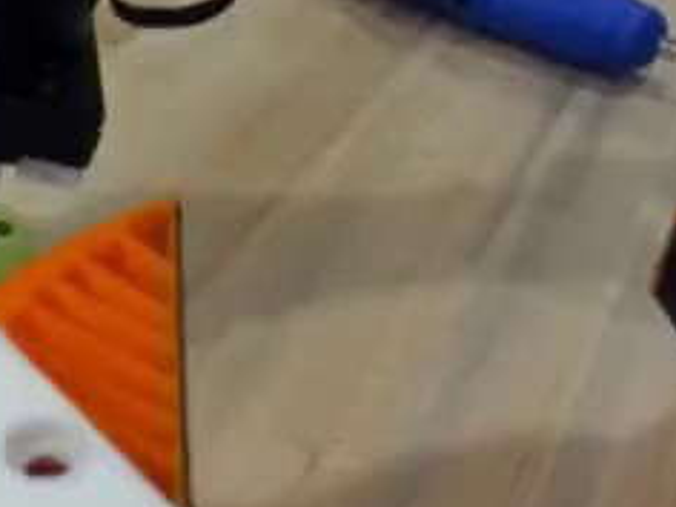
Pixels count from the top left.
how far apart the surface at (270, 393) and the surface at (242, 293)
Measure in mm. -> Best guess: 54 mm.
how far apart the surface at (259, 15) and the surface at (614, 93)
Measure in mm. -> Best guess: 202 mm.
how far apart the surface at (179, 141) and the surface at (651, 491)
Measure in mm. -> Best guess: 256 mm.
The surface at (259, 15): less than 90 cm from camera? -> yes
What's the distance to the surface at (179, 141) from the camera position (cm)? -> Looks like 50.1 cm.
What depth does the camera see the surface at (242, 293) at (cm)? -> Close to 42.6 cm.
